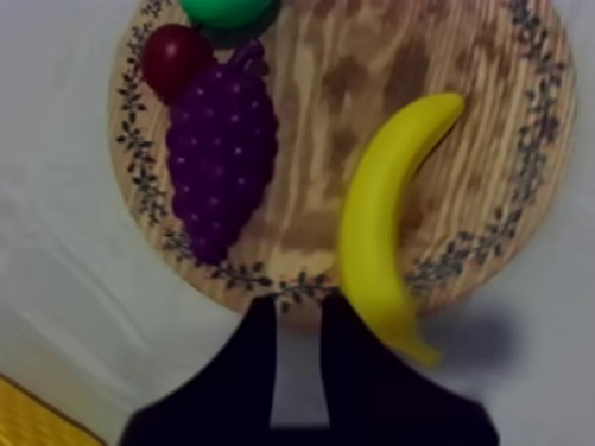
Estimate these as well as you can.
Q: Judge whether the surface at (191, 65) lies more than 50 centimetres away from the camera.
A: no
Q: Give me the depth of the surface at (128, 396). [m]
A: 0.334 metres or so.
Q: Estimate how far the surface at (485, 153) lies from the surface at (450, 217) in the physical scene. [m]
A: Roughly 0.047 metres.
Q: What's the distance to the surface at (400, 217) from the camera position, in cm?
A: 28.5 centimetres.
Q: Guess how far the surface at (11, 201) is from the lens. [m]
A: I'd say 0.384 metres.
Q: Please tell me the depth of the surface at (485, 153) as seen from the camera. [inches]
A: 10.6 inches.
